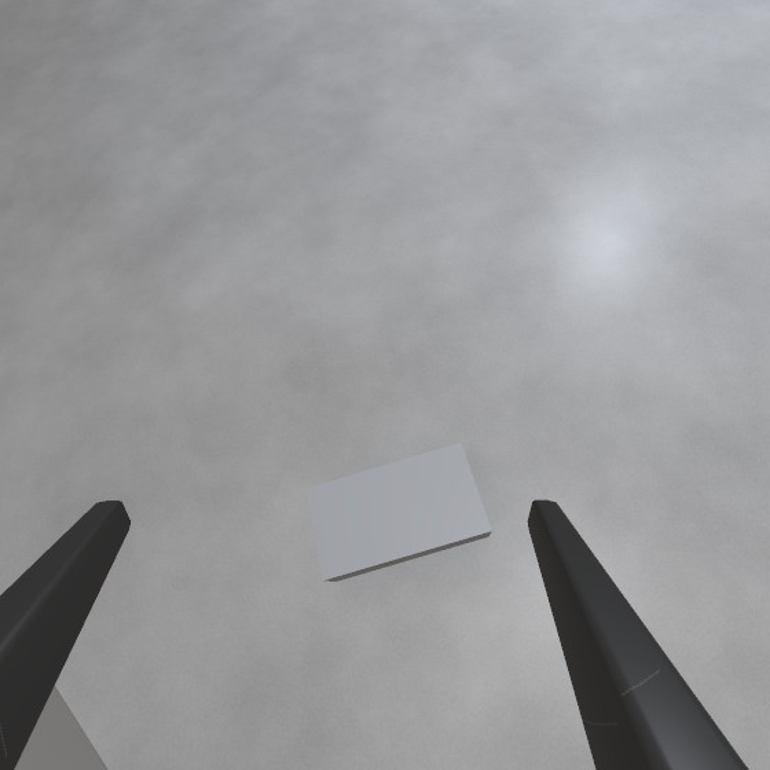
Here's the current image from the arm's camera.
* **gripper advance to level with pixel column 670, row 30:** 276mm
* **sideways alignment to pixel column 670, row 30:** right 177mm
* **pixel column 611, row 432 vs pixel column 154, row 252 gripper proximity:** pixel column 611, row 432
